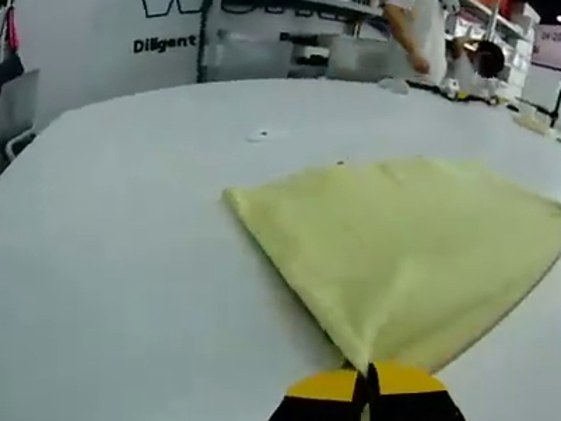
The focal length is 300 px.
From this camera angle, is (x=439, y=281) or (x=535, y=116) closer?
(x=439, y=281)

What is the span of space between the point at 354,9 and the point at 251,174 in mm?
2263

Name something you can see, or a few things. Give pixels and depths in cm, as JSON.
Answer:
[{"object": "wide white tabletop", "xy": [109, 304], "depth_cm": 16.2}]

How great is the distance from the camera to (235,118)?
501mm

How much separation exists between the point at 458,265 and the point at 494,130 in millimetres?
718

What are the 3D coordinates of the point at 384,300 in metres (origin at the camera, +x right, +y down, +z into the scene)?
(0.057, 0.050, 0.153)

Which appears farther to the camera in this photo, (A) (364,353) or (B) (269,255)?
(B) (269,255)

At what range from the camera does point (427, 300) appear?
152 millimetres

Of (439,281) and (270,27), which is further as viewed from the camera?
(270,27)

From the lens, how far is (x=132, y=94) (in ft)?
7.01

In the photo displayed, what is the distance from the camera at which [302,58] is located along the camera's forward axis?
2.29 m

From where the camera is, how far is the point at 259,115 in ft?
1.71

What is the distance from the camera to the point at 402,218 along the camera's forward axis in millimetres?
229

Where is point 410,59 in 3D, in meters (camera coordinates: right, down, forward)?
(0.591, -0.765, 1.231)

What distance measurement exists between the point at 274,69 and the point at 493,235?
1857 mm

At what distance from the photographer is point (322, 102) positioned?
0.65 metres

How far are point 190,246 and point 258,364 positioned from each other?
0.10 meters

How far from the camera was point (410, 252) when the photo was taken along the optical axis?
0.19m
